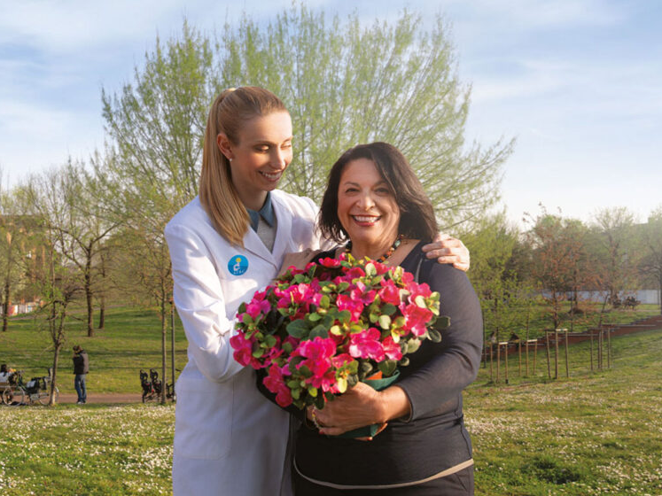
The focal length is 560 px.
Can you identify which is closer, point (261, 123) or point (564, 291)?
point (261, 123)

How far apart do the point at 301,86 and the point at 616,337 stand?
26414 mm

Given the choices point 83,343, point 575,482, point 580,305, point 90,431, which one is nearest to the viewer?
point 575,482

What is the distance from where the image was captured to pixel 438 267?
6.87 ft

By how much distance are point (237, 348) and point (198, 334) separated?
35cm

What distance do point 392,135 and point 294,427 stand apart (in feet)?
44.6

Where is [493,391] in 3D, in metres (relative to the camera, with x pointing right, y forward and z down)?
(5.28, 18.41, 4.69)

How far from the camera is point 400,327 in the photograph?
5.59 ft

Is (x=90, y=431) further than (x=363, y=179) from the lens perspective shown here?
Yes

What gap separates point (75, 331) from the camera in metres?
34.5

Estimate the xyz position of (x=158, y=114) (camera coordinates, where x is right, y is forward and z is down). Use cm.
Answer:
(-465, 1497, -359)

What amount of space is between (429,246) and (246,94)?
1.06 m

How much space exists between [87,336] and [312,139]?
24527 millimetres

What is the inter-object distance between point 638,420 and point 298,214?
1017 cm

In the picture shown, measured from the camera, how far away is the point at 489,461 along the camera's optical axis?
756 centimetres

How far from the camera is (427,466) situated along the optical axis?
1.97 metres

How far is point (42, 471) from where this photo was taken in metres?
6.63

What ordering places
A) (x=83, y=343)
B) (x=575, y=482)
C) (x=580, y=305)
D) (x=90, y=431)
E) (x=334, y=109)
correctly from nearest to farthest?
(x=575, y=482) → (x=90, y=431) → (x=334, y=109) → (x=580, y=305) → (x=83, y=343)

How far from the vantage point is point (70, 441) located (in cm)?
843

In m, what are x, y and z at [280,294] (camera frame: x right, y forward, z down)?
(-0.16, 1.76, 0.15)

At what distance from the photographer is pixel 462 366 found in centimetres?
193

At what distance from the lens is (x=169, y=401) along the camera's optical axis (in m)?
17.9

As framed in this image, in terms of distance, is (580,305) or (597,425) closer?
(597,425)
